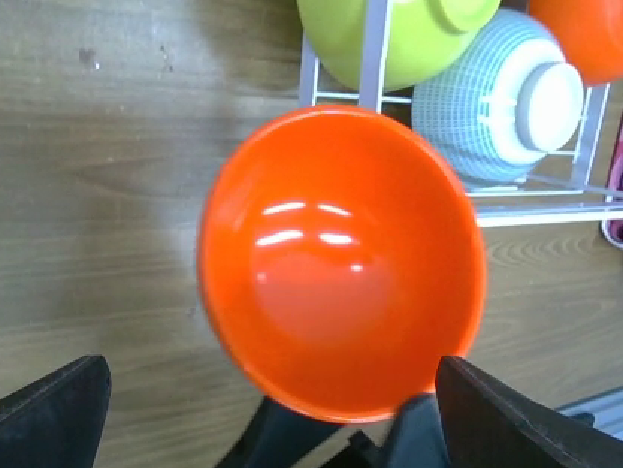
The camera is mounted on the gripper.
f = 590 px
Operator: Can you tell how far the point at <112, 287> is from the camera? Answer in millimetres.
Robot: Estimated at 326 millimetres.
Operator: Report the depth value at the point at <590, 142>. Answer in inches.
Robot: It's about 17.8 inches away.
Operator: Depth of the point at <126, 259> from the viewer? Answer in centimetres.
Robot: That's 32.6 centimetres.
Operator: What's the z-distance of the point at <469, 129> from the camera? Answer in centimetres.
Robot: It's roughly 33.6 centimetres from the lens.
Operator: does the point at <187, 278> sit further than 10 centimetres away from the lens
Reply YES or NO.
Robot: YES
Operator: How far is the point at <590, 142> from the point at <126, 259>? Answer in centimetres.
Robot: About 34.9 centimetres apart.
